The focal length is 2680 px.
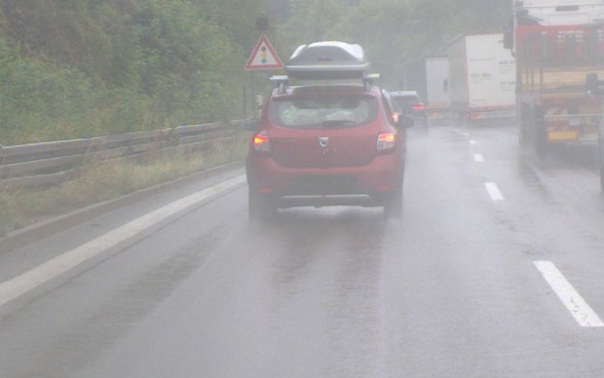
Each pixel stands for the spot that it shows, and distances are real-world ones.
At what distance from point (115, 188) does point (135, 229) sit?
6309mm

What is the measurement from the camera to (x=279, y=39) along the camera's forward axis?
79396 mm

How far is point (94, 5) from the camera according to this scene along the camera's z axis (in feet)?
247

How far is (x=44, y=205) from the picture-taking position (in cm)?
2956

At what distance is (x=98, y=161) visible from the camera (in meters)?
35.0

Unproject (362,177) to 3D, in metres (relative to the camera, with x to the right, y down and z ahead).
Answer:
(0.63, -0.12, 28.13)

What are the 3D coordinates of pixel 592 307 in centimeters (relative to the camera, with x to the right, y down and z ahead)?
(192, 78, 1775)

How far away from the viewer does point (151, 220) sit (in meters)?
29.7

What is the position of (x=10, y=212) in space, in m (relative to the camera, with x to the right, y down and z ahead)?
(-2.95, 0.23, 27.18)

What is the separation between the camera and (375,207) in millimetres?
28488

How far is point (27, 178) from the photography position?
2895cm

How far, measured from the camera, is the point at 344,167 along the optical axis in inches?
1109

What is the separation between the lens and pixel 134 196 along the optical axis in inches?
1307
